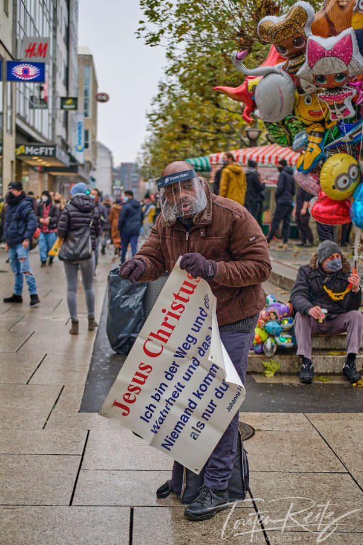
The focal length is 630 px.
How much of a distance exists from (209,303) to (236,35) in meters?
6.19

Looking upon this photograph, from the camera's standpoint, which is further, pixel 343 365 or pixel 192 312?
pixel 343 365

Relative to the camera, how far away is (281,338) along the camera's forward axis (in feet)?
20.7

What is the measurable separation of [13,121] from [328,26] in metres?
21.7

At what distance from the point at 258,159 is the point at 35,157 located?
17.5 meters

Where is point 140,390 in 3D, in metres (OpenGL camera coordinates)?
(-0.23, -0.66, -3.50)

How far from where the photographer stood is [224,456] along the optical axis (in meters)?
3.43

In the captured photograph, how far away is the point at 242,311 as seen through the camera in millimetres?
3449

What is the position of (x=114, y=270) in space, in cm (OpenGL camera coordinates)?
(-73, 2, -682)

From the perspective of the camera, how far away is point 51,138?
135ft

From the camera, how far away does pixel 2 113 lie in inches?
892

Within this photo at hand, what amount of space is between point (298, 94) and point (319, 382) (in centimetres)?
275

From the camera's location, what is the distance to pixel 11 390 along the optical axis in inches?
216

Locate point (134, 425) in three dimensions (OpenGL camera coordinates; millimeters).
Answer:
(-265, -854, -3514)

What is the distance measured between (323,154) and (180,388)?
3.45m

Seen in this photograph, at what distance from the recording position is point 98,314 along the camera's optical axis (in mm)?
9359

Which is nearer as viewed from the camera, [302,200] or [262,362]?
[262,362]

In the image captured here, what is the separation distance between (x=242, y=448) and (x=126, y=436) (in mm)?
1219

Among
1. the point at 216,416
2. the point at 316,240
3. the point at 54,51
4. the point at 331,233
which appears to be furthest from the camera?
the point at 54,51

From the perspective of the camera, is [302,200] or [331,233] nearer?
[331,233]

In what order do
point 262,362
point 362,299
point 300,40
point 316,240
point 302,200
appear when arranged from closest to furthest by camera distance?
1. point 300,40
2. point 262,362
3. point 362,299
4. point 302,200
5. point 316,240

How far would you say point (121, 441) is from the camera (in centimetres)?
443

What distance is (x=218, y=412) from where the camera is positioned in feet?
11.1
